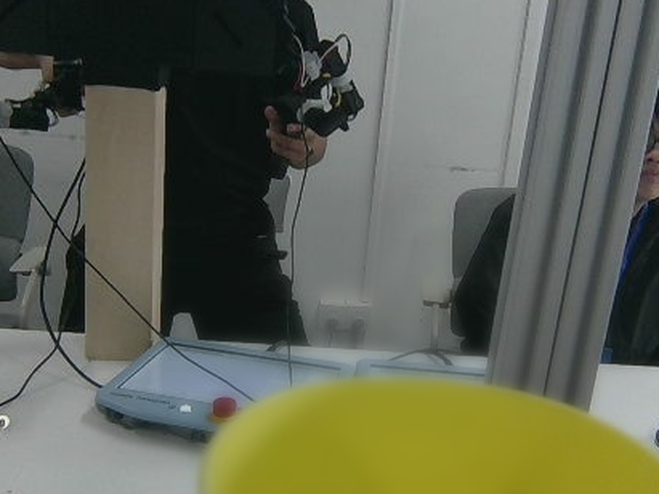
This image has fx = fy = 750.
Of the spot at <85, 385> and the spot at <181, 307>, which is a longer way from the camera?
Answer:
The spot at <181, 307>
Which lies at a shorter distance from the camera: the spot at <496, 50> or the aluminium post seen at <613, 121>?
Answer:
The aluminium post seen at <613, 121>
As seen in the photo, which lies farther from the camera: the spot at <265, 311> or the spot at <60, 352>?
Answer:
The spot at <265, 311>
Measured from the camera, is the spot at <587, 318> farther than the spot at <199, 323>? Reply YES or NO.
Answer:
NO
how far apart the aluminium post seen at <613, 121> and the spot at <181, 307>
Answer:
1.10 m
